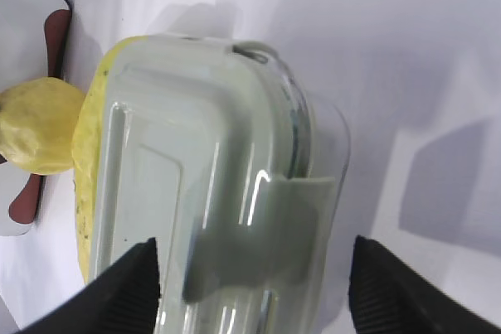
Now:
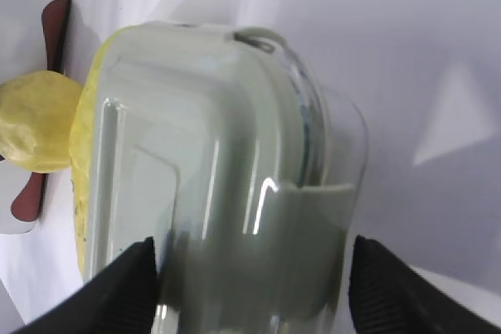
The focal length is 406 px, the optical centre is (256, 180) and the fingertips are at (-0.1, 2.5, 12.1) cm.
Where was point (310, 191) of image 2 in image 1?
[298, 182]
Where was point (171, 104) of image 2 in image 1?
[175, 106]
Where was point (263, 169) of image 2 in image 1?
[257, 163]
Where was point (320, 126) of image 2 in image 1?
[307, 127]
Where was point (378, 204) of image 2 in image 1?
[360, 196]
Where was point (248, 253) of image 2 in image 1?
[244, 235]
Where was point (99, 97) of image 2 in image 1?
[107, 101]
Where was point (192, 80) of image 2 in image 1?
[195, 86]
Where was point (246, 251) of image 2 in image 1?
[242, 233]
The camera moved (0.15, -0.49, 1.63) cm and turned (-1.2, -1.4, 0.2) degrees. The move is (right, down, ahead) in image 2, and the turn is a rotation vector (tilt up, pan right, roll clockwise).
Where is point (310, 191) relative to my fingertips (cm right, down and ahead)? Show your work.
Match in image 1: (298, 182)
Lens distortion: small
With the camera's turn undone = (298, 182) rotated by (1.2, 1.4, -0.2) degrees = (308, 173)
Parallax in y = 173 - 191 = -18 px
Pixels from centre = 173 - 180 = -7 px
Depth = (focal length × move down - pixels from centre × move ahead) / parallax = (406 × (-0.49) - (-7) × 1.63) / (-18) = (-198.94 - (-11.41)) / (-18) = -187.53 / (-18) = 10.4 cm
Right of the camera = (x - centre x) × depth / focal length = (310 - 256) × 10.4 / 406 = 1.4 cm
Down from the camera = (y - centre y) × depth / focal length = (191 - 180) × 10.4 / 406 = 0.3 cm
Offset = (right, down, depth) - fingertips = (1.4, 0.3, 10.4) - (-0.1, 2.5, 12.1) = (1.5, -2.2, -1.7) cm
If I closed now, would that point be between the fingertips? no
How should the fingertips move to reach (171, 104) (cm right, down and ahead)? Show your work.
Match in image 1: (175, 106)
Lens distortion: small
With the camera's turn undone = (175, 106) rotated by (1.2, 1.4, -0.2) degrees = (185, 98)
Parallax in x = 185 - 171 = 14 px
Pixels from centre = 185 - 256 = -71 px
Depth = (focal length × move right - pixels from centre × move ahead) / parallax = (406 × 0.15 - (-71) × 1.63) / 14 = (60.9 - (-115.73)) / 14 = 176.63 / 14 = 12.6 cm
Right of the camera = (x - centre x) × depth / focal length = (171 - 256) × 12.6 / 406 = -2.6 cm
Down from the camera = (y - centre y) × depth / focal length = (104 - 180) × 12.6 / 406 = -2.4 cm
Offset = (right, down, depth) - fingertips = (-2.6, -2.4, 12.6) - (-0.1, 2.5, 12.1) = (-2.5, -4.9, 0.5) cm
If I closed now, would that point be between the fingertips? no
